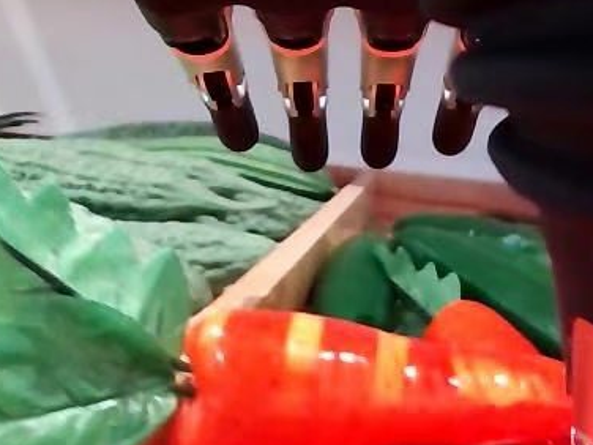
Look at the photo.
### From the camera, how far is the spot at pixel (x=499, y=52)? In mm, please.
About 58 millimetres.

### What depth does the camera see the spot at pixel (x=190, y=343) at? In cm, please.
About 13.1 centimetres.

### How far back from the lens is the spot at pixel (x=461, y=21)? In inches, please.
About 2.4 inches.

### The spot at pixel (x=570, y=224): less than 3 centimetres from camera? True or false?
False.

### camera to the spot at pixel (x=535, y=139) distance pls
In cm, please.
About 6.0 centimetres.

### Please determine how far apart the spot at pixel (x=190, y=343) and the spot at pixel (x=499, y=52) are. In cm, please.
About 10.5 centimetres.

